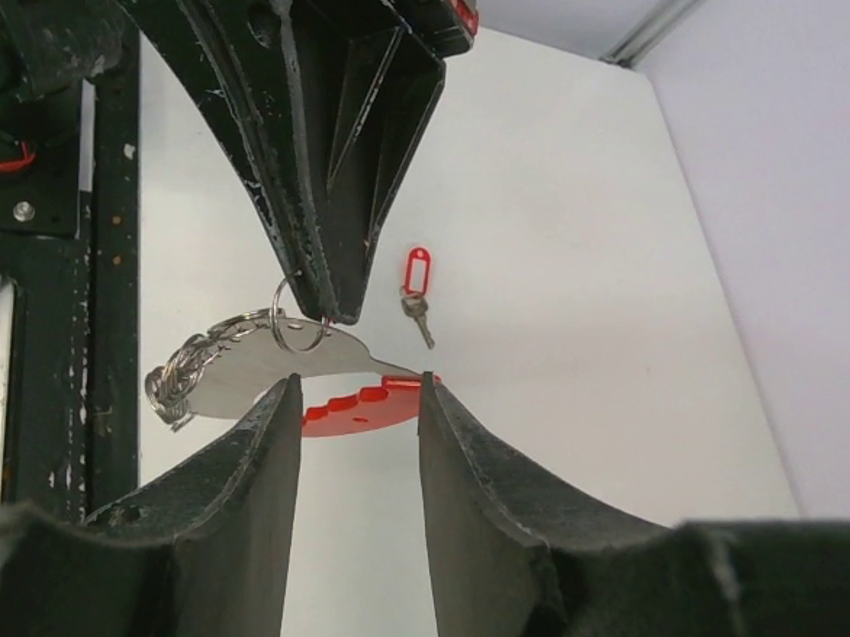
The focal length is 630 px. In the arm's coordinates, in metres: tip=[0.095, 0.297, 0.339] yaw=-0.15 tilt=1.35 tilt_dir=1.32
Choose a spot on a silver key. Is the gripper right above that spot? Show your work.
Silver key: pixel (412, 299)
Spot straight below the gripper: (167, 530)
Error right in the image ≈ 0.193 m
Error up in the image ≈ 0.210 m
Image right, in the arm's axes = (cos(yaw), sin(yaw)) = (cos(-0.15), sin(-0.15)) = (0.989, -0.149)
Image up, in the arm's axes = (-sin(yaw), cos(yaw)) = (0.149, 0.989)
Move = error right · image right + error up · image up = 0.193 · (0.989, -0.149) + 0.210 · (0.149, 0.989) = (0.222, 0.179) m
New position = tip + move = (0.095, 0.297) + (0.222, 0.179) = (0.317, 0.476) m
Distance to move = √(0.222² + 0.179²) = 0.285 m
Lined up (within 0.02 m)? 0.285 ≥ 0.02, so no
